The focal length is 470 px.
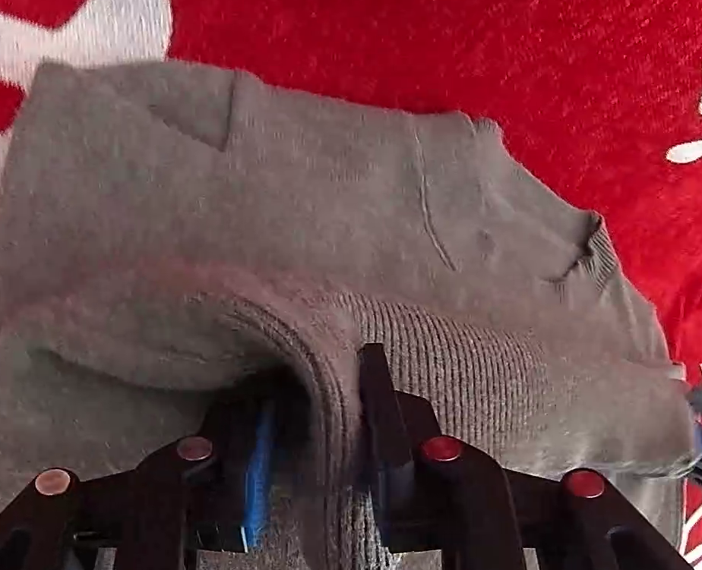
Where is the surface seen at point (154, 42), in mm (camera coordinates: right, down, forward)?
(-83, -103, 170)

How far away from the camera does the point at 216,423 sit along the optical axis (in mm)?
94

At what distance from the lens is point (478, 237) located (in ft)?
0.728

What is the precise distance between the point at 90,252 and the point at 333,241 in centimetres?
8.5

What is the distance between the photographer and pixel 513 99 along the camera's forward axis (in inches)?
9.05

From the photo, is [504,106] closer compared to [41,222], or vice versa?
[41,222]

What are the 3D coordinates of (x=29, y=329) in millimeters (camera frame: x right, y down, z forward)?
(-84, 14, 103)

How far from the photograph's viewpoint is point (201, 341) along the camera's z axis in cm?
10.3

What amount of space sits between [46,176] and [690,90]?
34.0 centimetres

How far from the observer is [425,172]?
20.6 cm

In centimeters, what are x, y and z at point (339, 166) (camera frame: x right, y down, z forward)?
(-0.4, -4.7, 18.3)

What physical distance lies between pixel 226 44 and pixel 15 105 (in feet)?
0.314

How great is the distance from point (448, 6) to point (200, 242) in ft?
0.495

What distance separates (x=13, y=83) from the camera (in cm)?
13.5

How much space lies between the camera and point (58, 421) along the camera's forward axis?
10.8 centimetres

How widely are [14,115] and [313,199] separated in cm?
12.1

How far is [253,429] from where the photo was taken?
3.62 inches

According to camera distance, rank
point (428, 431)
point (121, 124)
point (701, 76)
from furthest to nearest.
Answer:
1. point (701, 76)
2. point (121, 124)
3. point (428, 431)

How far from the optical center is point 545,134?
0.250 meters

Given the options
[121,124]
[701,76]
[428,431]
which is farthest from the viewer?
[701,76]

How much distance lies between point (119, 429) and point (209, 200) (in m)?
0.079

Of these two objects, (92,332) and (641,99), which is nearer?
(92,332)

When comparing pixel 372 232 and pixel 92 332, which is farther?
pixel 372 232
